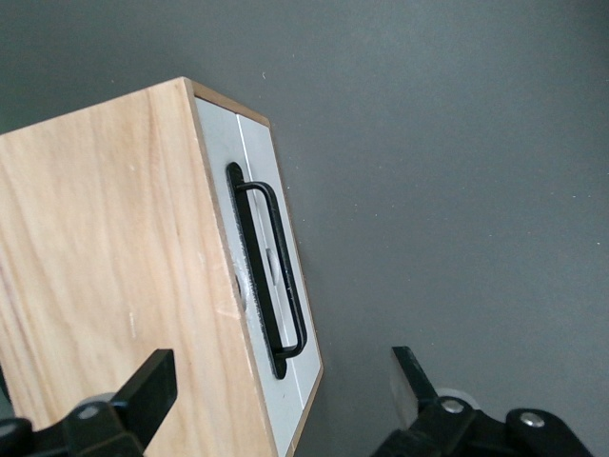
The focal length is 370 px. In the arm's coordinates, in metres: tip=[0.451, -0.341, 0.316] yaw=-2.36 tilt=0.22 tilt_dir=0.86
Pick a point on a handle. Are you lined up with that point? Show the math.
Handle: at (240, 188)
Where the gripper would land: (353, 253)
Gap right in the picture ≈ -0.083 m
Gap up in the picture ≈ 0.085 m
Picture right, in the arm's axes = (cos(yaw), sin(yaw)) = (cos(-2.36), sin(-2.36)) = (-0.710, -0.704)
Picture up, in the arm's axes = (-sin(yaw), cos(yaw)) = (0.704, -0.710)
Move = gap right × picture right + gap up × picture up = -0.083 × (-0.710, -0.704) + 0.085 × (0.704, -0.710) = (0.119, -0.002) m
Goal = tip + move = (0.451, -0.341) + (0.119, -0.002) = (0.570, -0.343) m
Distance to move = √(0.119² + (-0.002)²) = 0.119 m
Lined up (within 0.02 m)? 0.119 ≥ 0.02, so no
